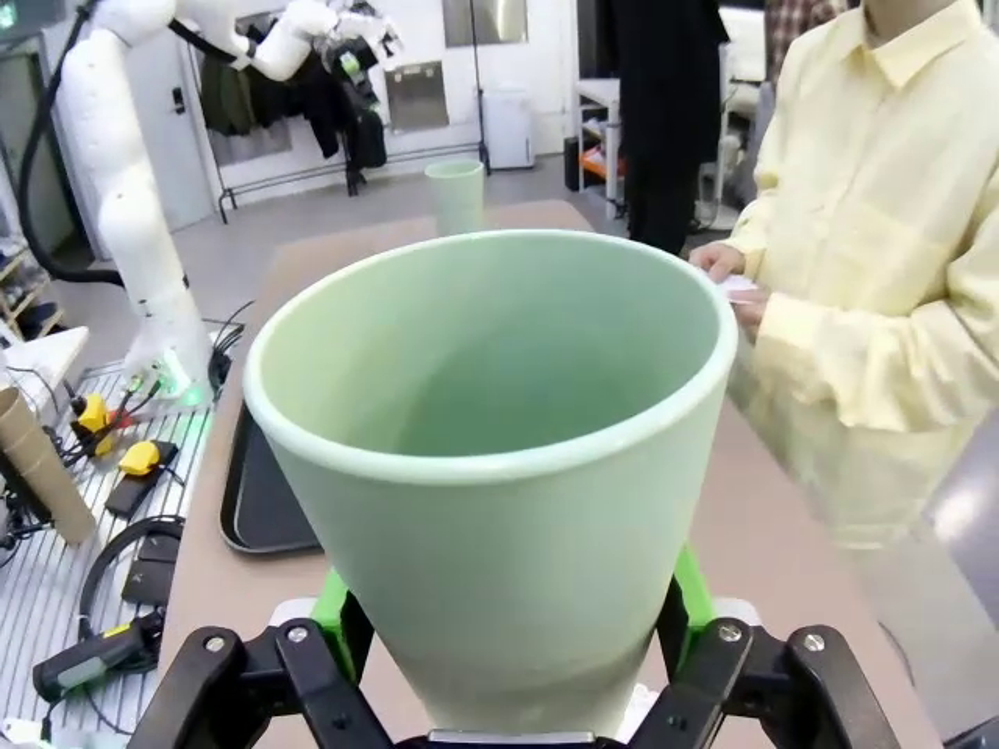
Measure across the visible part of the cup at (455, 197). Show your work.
Physical size ≈ 7.4 cm
Edge pixels: (433, 201), (482, 193)
Apparent size = √((482 − 433)² + (201 − 193)²) = 50 px
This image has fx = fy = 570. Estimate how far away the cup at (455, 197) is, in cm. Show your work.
Distance from the camera = focal length × physical size / apparent size = 570 × 7.4 / 50 = 84.4 cm
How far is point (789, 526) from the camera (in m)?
0.456
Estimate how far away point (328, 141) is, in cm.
359.5
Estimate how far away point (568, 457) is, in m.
0.062
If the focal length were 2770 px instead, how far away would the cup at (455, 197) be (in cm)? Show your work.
Distance from the camera = focal length × physical size / apparent size = 2770 × 7.4 / 50 = 410.0 cm
